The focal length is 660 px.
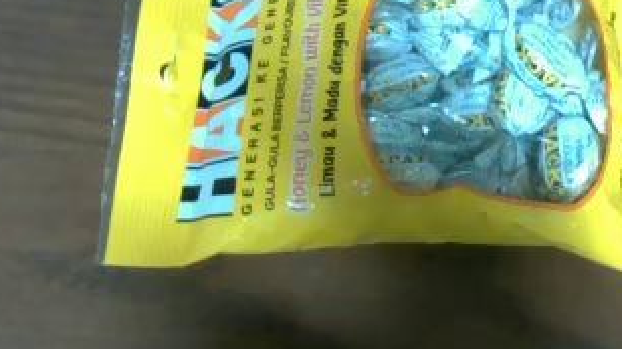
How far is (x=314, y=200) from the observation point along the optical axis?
0.597 ft

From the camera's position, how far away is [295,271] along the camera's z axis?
0.20 meters

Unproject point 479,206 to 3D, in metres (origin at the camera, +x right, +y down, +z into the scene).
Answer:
(0.047, 0.009, 0.179)

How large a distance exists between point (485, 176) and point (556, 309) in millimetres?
50

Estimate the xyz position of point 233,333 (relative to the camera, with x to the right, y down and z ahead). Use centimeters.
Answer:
(-2.2, 4.7, 19.9)

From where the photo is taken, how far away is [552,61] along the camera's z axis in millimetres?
189

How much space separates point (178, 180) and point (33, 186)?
5.2 centimetres

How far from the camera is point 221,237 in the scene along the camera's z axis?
0.19m

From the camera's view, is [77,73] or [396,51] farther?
[77,73]

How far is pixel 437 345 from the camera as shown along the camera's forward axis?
192 mm

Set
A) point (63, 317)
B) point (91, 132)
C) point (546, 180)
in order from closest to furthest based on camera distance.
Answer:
point (546, 180) < point (63, 317) < point (91, 132)

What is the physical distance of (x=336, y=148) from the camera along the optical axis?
0.18 metres

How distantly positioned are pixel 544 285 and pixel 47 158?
16.3 cm

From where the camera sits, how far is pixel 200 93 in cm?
21.0

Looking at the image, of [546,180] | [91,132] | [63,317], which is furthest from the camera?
[91,132]

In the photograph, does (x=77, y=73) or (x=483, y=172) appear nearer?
(x=483, y=172)

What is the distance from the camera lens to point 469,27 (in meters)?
0.19

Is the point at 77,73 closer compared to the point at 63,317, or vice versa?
the point at 63,317

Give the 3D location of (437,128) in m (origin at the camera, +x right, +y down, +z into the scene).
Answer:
(0.036, -0.013, 0.186)

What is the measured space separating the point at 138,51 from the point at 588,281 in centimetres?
15.8

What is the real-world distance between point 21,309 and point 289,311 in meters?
0.08

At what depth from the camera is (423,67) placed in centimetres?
19.0
